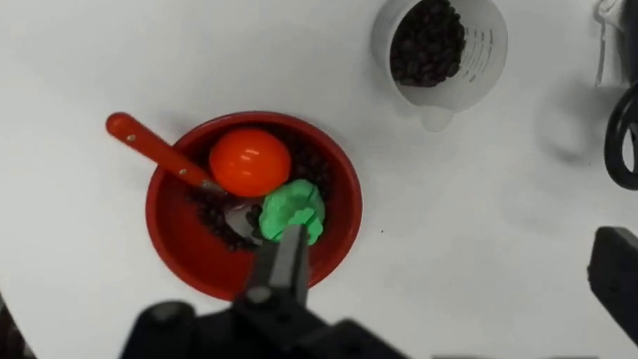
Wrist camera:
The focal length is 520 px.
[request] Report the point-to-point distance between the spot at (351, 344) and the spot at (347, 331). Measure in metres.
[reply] My estimate is 0.004 m.
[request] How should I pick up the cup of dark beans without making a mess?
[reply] Keep it upright and steady.
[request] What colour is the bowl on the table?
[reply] Red.
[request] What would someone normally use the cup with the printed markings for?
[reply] It is normally used to measure out ingredients.
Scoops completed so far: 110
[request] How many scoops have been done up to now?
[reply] 110 scoops
